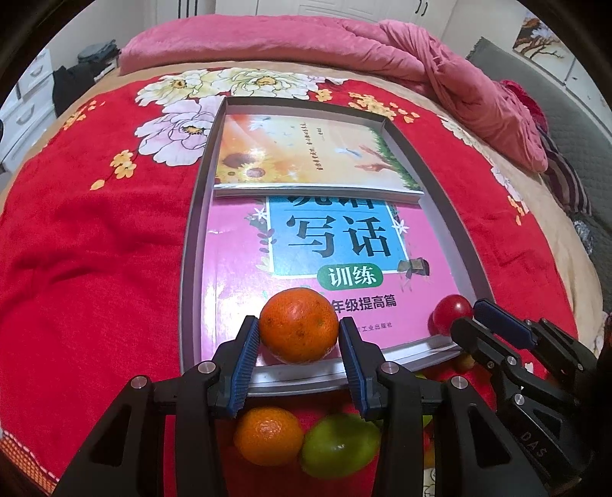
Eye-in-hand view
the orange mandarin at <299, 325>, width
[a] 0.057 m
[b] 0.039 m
b

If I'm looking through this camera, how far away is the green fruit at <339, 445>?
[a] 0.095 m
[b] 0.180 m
a

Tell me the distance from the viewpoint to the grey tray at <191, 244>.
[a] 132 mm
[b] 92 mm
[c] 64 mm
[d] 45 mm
a

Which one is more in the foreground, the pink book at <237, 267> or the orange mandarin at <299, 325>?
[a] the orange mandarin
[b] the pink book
a

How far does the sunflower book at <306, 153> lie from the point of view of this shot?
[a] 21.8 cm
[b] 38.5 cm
a

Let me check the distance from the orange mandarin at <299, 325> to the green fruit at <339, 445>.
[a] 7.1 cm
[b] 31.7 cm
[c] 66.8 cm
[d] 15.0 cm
a

